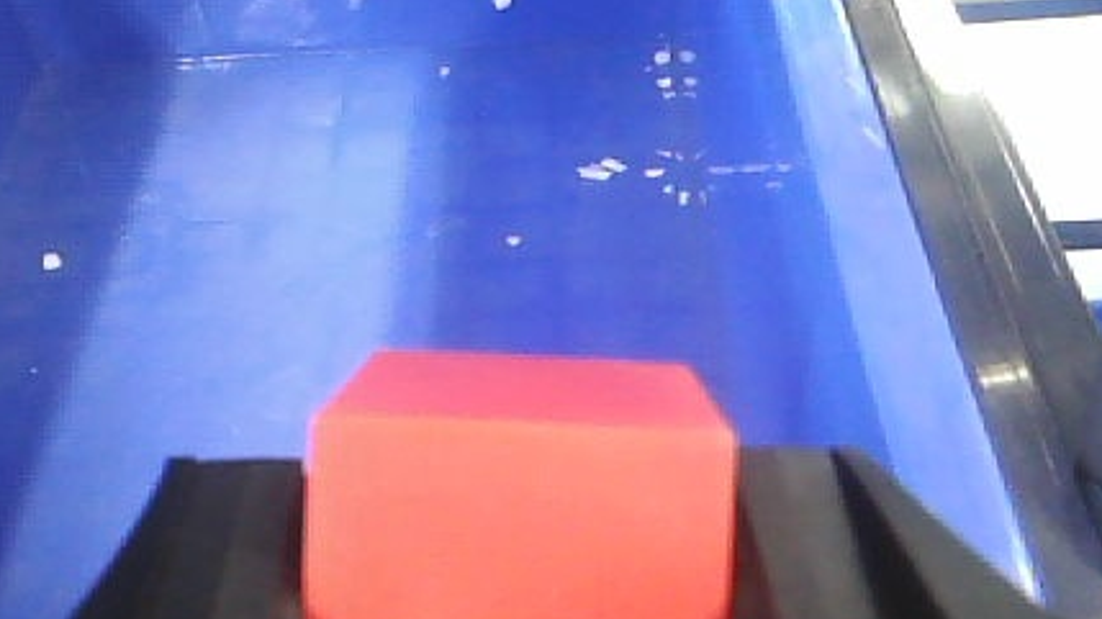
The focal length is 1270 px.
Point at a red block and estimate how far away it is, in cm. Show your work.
Pixel: (520, 520)
Edge pixels: (308, 587), (728, 608)
Size in the image = √((728 - 308)² + (608 - 587)²) = 421 px
True size ≈ 3.3 cm
Distance from the camera = focal length · true size / size in the image = 1270 · 3.3 / 421 = 10.0 cm
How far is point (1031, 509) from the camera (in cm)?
38.5
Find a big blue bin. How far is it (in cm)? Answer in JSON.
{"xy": [165, 60], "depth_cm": 60.8}
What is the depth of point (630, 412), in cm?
10.5
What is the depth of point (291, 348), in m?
0.473
